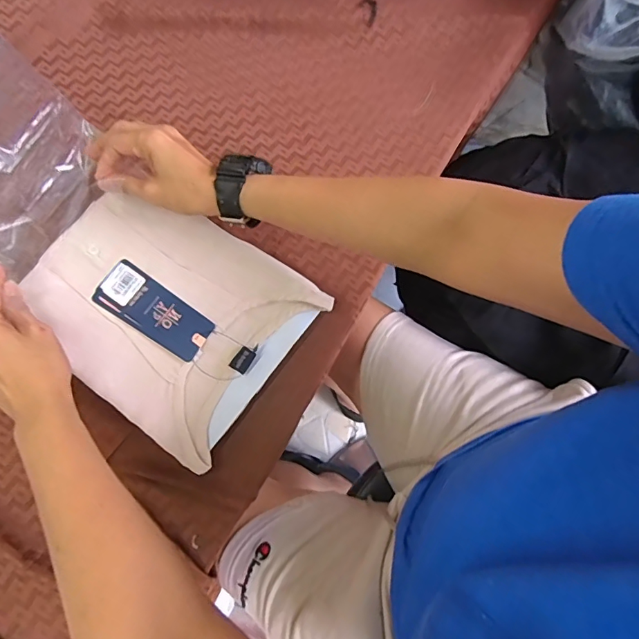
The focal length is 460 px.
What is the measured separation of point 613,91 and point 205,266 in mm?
577

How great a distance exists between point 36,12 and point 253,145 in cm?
31.2

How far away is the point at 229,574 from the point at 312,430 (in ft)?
1.84

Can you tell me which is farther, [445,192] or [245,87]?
[245,87]

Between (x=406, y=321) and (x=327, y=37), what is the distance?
0.38 metres

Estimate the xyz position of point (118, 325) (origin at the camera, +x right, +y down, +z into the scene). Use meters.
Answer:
(-0.202, 0.006, 0.464)

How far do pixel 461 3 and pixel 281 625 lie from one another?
779mm

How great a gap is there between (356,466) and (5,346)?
82.3 cm

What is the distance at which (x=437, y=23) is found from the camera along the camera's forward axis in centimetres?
59.5

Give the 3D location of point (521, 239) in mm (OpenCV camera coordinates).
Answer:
(133, -53, 304)

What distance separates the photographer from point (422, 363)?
58.8cm

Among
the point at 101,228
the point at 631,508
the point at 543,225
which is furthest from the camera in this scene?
the point at 101,228

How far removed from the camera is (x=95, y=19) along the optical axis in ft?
1.92

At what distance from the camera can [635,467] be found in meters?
0.25

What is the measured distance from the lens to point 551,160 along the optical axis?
22.77 inches

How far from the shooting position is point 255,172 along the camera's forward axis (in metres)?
0.43

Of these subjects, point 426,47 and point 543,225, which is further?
point 426,47

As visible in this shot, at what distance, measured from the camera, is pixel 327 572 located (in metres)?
0.50

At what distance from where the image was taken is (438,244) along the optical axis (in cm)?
35.4

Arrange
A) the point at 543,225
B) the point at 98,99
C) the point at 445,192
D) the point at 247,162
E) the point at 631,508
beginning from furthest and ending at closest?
the point at 98,99
the point at 247,162
the point at 445,192
the point at 543,225
the point at 631,508

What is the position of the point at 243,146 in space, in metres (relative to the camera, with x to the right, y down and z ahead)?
(-0.091, -0.208, 0.555)

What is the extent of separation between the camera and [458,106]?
579 millimetres

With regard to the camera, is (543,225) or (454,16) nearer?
(543,225)
